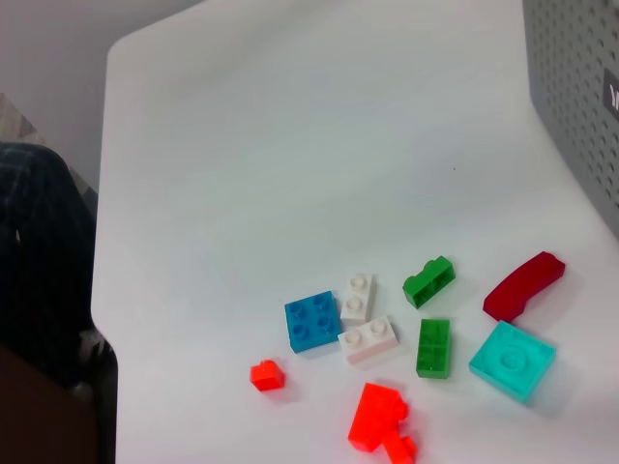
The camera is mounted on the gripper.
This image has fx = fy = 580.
Operator: How far does pixel 493,337 lie from the point of view of this shot? Answer in a sentence.
Robot: I'd say 311 mm.
Operator: Taking 2000 mm as the threshold, is pixel 57,258 beyond it from the camera?
Robot: no
Operator: What distance is pixel 436,252 from the camera at? Tell me briefly.
Robot: 367 mm.
